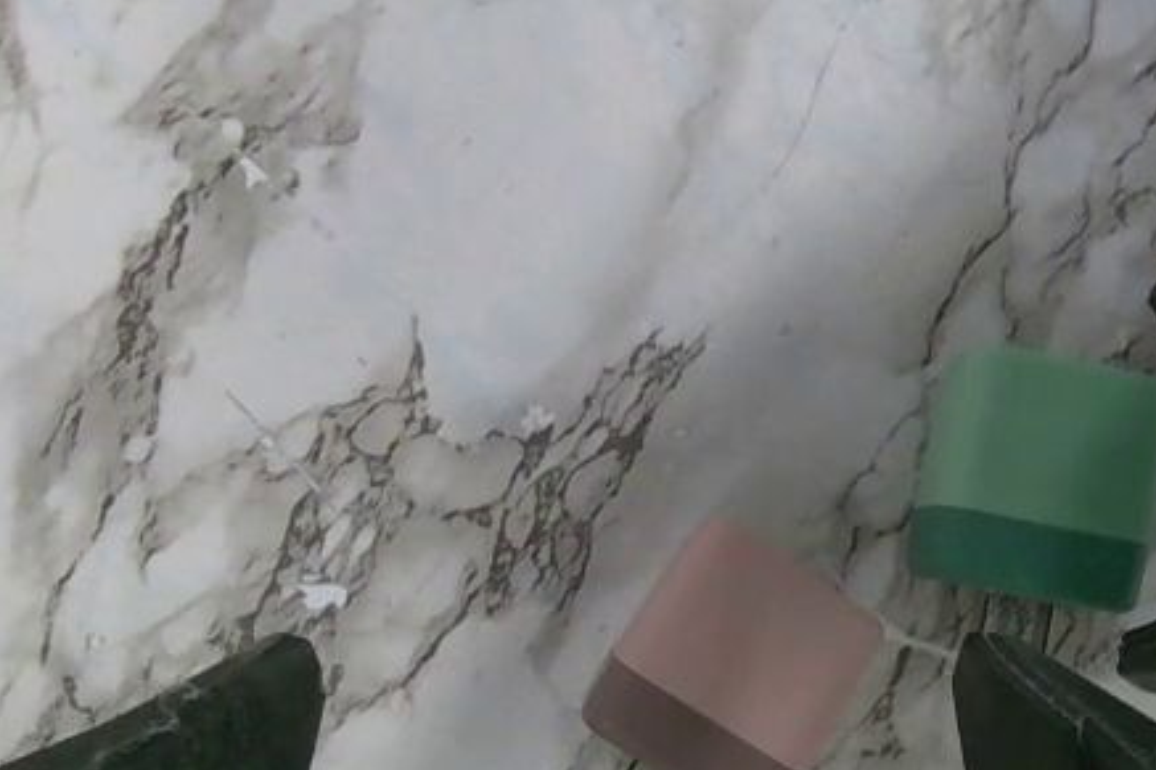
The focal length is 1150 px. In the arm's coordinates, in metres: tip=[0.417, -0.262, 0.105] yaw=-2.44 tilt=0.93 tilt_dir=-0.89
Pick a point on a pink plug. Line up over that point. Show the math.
Pink plug: pixel (736, 707)
Going straight down, the gripper lands at: (644, 643)
Error right in the picture ≈ 0.017 m
Error up in the picture ≈ -0.012 m
Picture right, in the arm's axes = (cos(yaw), sin(yaw)) = (cos(-2.44), sin(-2.44)) = (-0.764, -0.645)
Picture up, in the arm's axes = (-sin(yaw), cos(yaw)) = (0.645, -0.764)
Move = error right × picture right + error up × picture up = 0.017 × (-0.764, -0.645) + (-0.012) × (0.645, -0.764) = (-0.021, -0.002) m
Target = tip + move = (0.417, -0.262) + (-0.021, -0.002) = (0.396, -0.264) m
Distance to move = √((-0.021)² + (-0.002)²) = 0.021 m
Lined up before the move (within 0.02 m)? 0.021 ≥ 0.02, so no
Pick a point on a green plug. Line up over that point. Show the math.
Green plug: pixel (1040, 474)
Going straight down, the gripper lands at: (644, 643)
Error right in the picture ≈ 0.073 m
Error up in the picture ≈ 0.031 m
Picture right, in the arm's axes = (cos(yaw), sin(yaw)) = (cos(-2.44), sin(-2.44)) = (-0.764, -0.645)
Picture up, in the arm's axes = (-sin(yaw), cos(yaw)) = (0.645, -0.764)
Move = error right × picture right + error up × picture up = 0.073 × (-0.764, -0.645) + 0.031 × (0.645, -0.764) = (-0.036, -0.071) m
Target = tip + move = (0.417, -0.262) + (-0.036, -0.071) = (0.381, -0.333) m
Distance to move = √((-0.036)² + (-0.071)²) = 0.080 m
Lined up before the move (within 0.02 m)? 0.080 ≥ 0.02, so no
